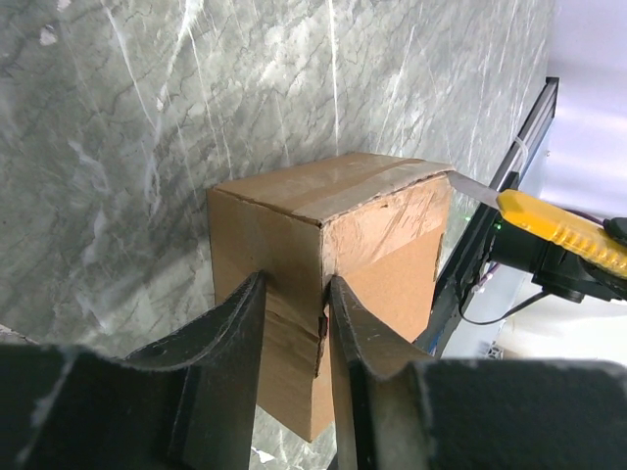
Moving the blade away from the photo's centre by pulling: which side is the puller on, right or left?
Right.
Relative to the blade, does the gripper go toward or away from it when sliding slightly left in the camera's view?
Away from.
